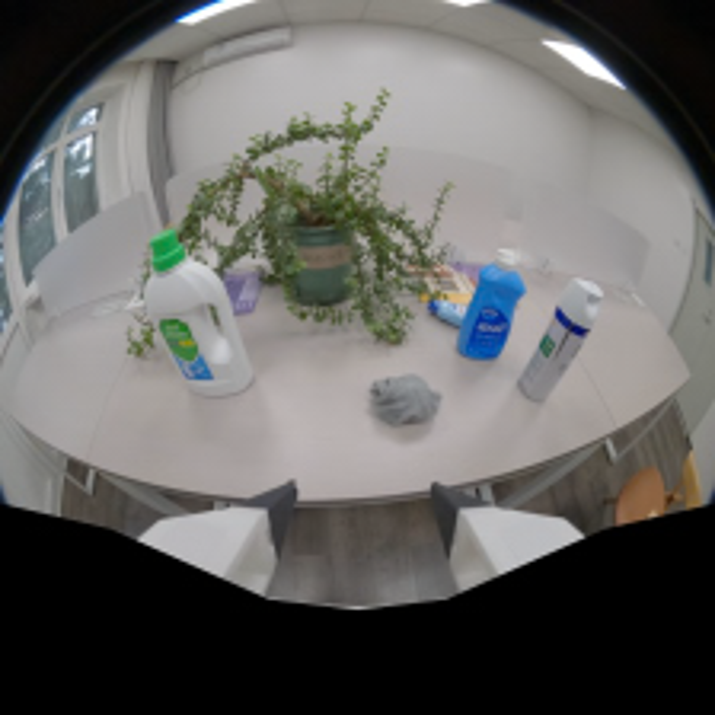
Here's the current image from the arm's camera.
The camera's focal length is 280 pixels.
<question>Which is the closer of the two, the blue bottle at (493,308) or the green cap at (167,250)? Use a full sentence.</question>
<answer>Between the blue bottle at (493,308) and the green cap at (167,250), the one more in the foreground is the green cap.</answer>
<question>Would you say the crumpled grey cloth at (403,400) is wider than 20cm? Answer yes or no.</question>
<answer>no</answer>
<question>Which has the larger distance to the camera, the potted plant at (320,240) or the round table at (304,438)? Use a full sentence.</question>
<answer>Between the potted plant at (320,240) and the round table at (304,438), the more distant from the lens is the potted plant.</answer>
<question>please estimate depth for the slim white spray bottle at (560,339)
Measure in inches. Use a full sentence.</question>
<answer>Along the camera's viewing axis, the slim white spray bottle at (560,339) is 12in out.</answer>
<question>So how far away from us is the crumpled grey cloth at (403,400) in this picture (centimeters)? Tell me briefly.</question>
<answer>The depth of the crumpled grey cloth at (403,400) is 34cm.</answer>
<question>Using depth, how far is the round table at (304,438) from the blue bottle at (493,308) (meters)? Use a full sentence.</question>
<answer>Measured point to point, the round table at (304,438) and the blue bottle at (493,308) are 0.33m apart.</answer>
